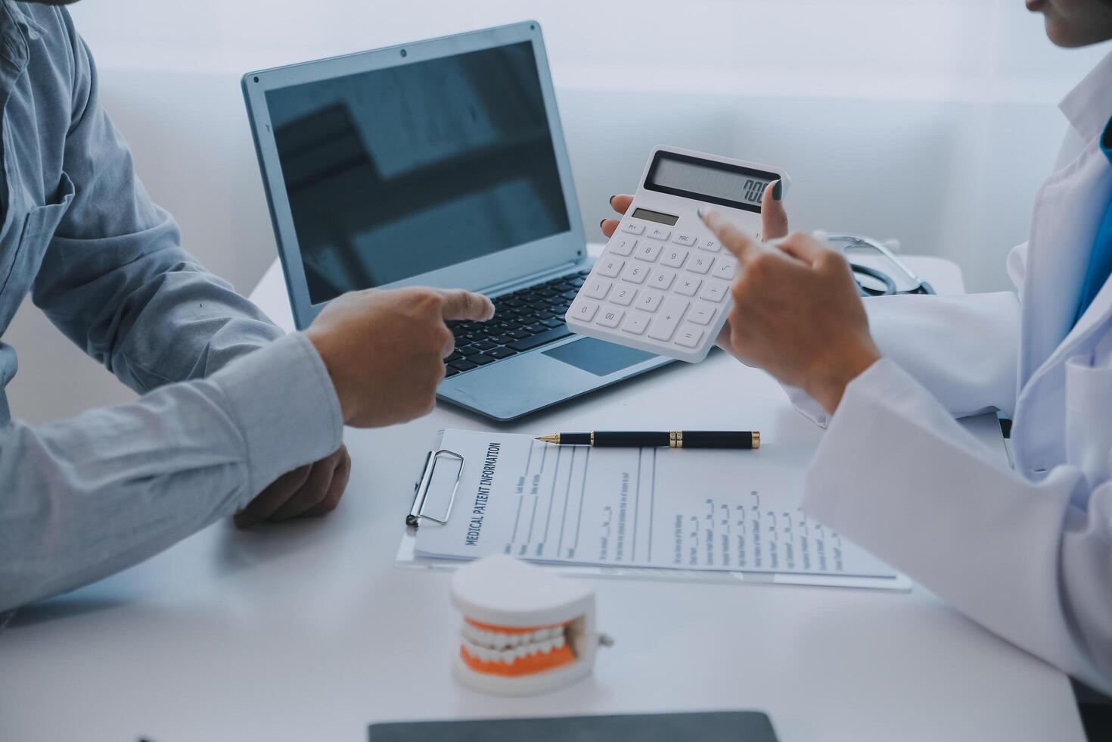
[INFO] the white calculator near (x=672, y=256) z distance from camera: 102 cm
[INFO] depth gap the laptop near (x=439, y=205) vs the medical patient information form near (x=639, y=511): 26 cm
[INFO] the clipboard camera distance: 91 cm
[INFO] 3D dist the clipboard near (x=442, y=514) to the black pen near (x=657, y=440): 15 cm
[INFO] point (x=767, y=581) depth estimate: 87 cm
